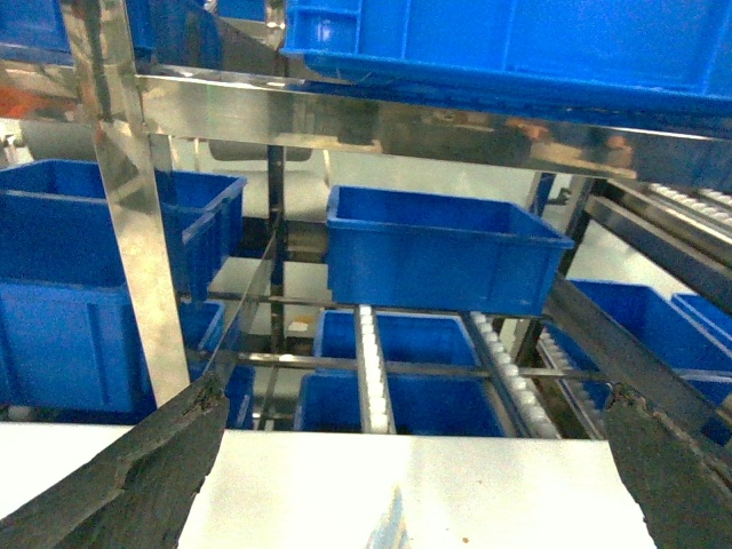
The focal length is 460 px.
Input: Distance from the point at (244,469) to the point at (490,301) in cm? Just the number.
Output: 60.6
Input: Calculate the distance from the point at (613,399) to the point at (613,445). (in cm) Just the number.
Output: 1.0
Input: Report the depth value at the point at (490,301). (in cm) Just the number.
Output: 91.5
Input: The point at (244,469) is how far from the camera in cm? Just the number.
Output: 44.8
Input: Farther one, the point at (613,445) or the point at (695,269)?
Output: point at (695,269)
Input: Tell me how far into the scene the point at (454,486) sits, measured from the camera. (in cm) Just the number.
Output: 45.7
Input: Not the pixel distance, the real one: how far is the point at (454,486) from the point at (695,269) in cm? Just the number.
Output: 58.7
